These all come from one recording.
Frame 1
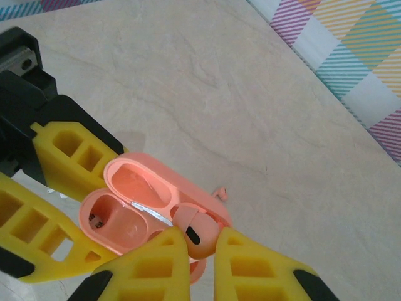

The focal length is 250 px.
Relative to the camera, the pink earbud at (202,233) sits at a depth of 8.4 centimeters.
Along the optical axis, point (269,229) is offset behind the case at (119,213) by 28.3 centimeters.
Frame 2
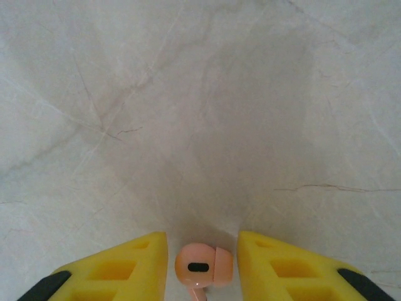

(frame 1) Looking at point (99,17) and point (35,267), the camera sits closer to point (35,267).
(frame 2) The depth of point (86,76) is 8.8 centimeters.
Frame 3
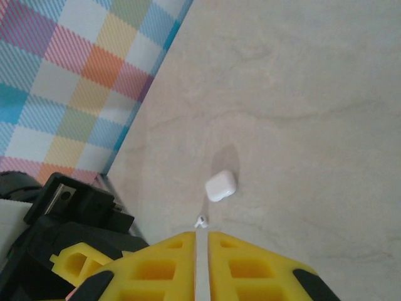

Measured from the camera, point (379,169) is 29.7 centimeters away.
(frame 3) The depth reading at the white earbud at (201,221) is 44.8 centimeters.
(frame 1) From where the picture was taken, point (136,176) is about 10.3 centimeters away.
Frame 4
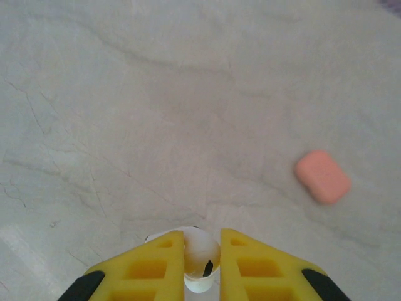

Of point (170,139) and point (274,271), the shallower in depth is point (274,271).
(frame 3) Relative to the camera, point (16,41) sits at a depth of 52.8 centimeters.
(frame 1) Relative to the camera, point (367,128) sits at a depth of 53.3 centimeters.
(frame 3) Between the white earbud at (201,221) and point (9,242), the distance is 33.4 centimeters.
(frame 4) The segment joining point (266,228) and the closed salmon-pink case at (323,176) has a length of 8.7 centimeters.
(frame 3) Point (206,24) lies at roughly 58.8 centimeters from the camera.
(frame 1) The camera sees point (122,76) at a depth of 47.6 centimeters.
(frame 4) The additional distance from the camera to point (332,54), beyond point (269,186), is 5.8 centimeters.
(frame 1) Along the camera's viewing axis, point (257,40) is 58.4 centimeters out.
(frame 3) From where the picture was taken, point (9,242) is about 14.4 centimeters away.
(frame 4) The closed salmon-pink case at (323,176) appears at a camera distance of 27.4 centimeters.
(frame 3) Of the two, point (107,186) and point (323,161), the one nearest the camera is point (323,161).
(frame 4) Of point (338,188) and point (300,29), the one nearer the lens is point (338,188).
